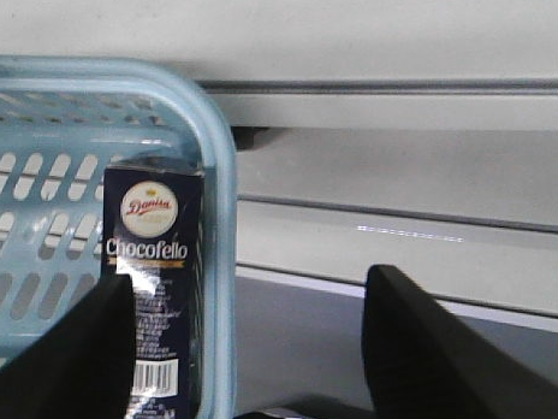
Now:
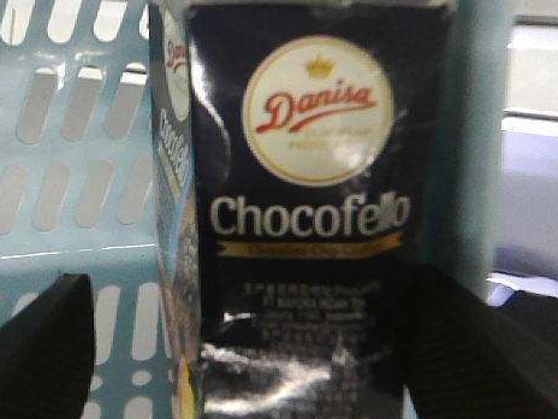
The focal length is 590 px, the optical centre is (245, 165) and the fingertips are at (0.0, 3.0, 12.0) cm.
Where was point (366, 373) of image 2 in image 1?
[165, 322]
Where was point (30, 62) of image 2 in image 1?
[55, 210]
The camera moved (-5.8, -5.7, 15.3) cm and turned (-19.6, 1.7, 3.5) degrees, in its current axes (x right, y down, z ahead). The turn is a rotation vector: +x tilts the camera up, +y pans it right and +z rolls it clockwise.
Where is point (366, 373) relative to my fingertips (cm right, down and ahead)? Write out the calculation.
Match in image 1: (165, 322)
Lens distortion: small
Without the rotation = (165, 322) rotated by (19.6, -1.7, -3.5) degrees = (153, 122)
Shift in y = 122 - 373 = -251 px
Pixels from centre = 122 - 165 = -43 px
Depth = (focal length * move down - pixels from centre * move ahead) / shift = (590 * (-5.7) - (-43) * 15.3) / (-251) = (-3363 - (-657.9)) / (-251) = -2705.1 / (-251) = 10.8 cm
Right of the camera = (x - centre x) * depth / focal length = (366 - 245) * 10.8 / 590 = 2.2 cm
Down from the camera = (y - centre y) * depth / focal length = (373 - 165) * 10.8 / 590 = 3.8 cm
From the fingertips = (right, down, depth) - fingertips = (2.2, 3.8, 10.8) - (0.0, 3.0, 12.0) = (2.2, 0.8, -1.2) cm
If I closed now, would that point be between the fingertips? maybe
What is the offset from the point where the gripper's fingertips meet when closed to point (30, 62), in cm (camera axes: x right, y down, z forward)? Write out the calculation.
Match in image 1: (55, 210)
Lens distortion: small
Without the rotation = (55, 210) rotated by (19.6, -1.7, -3.5) degrees = (26, 17)
Shift in y = 17 - 62 = -45 px
Pixels from centre = 17 - 165 = -148 px
Depth = (focal length * move down - pixels from centre * move ahead) / shift = (590 * (-5.7) - (-148) * 15.3) / (-45) = (-3363 - (-2264.4)) / (-45) = -1098.6 / (-45) = 24.4 cm
Right of the camera = (x - centre x) * depth / focal length = (30 - 245) * 24.4 / 590 = -8.9 cm
Down from the camera = (y - centre y) * depth / focal length = (62 - 165) * 24.4 / 590 = -4.3 cm
From the fingertips = (right, down, depth) - fingertips = (-8.9, -4.3, 24.4) - (0.0, 3.0, 12.0) = (-8.9, -7.3, 12.4) cm
If I closed now, would that point be between the fingertips? no
